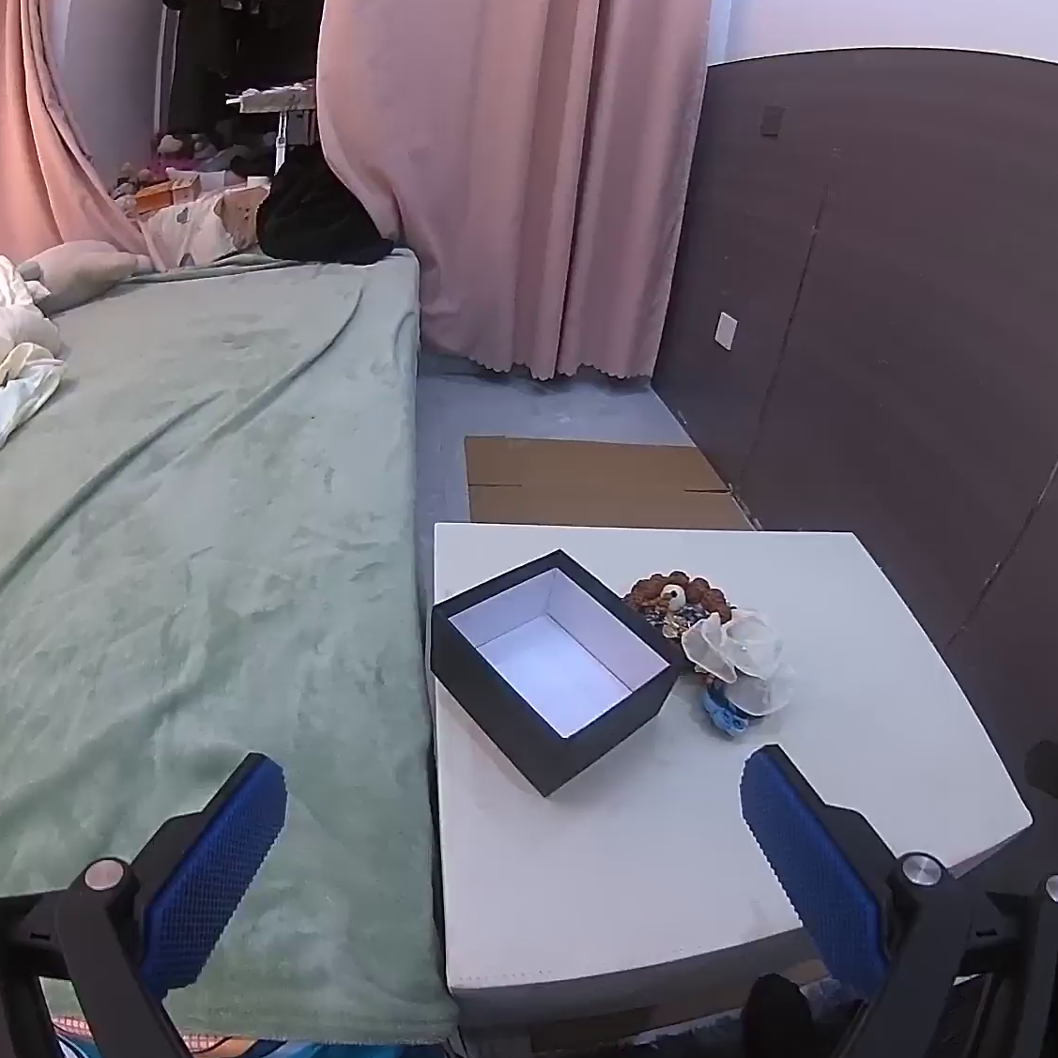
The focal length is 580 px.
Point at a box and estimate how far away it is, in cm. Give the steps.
Position in the image: (553, 666)
Edge pixels: (476, 721), (617, 596)
Apparent span = √((617 − 476)² + (721 − 596)²) = 188 px
Real span ≈ 12.2 cm
Distance from the camera = focal length × real span ÷ apparent span = 580 × 12.2 ÷ 188 = 37.6 cm
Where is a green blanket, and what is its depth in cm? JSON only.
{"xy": [22, 670], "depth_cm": 32.2}
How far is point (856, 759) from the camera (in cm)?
35.2
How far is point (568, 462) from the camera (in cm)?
150.4
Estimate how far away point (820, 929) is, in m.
0.069
